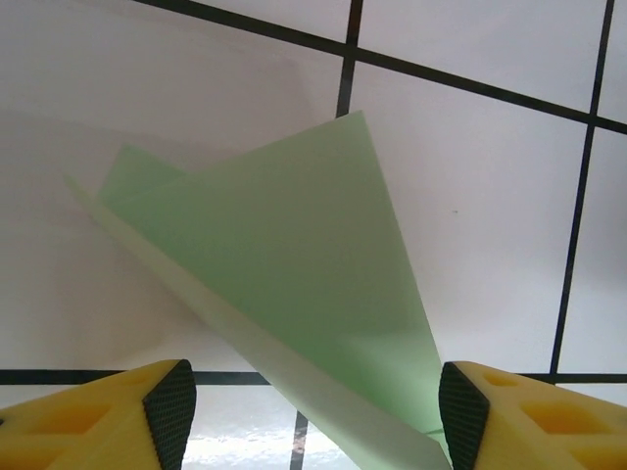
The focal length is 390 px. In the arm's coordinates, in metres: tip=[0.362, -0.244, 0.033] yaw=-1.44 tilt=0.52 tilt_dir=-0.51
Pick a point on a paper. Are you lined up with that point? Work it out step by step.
Paper: at (277, 240)
Spot straight below the gripper: (291, 348)
Error right in the image ≈ -0.005 m
Error up in the image ≈ 0.032 m
Image right, in the arm's axes = (cos(yaw), sin(yaw)) = (cos(-1.44), sin(-1.44)) = (0.130, -0.991)
Image up, in the arm's axes = (-sin(yaw), cos(yaw)) = (0.991, 0.130)
Move = error right * image right + error up * image up = -0.005 * (0.130, -0.991) + 0.032 * (0.991, 0.130) = (0.031, 0.009) m
Target = tip + move = (0.362, -0.244) + (0.031, 0.009) = (0.393, -0.235) m
Length of the move = sqrt(0.031^2 + 0.009^2) = 0.032 m
Lined up (within 0.02 m)? 0.032 >= 0.02, so no
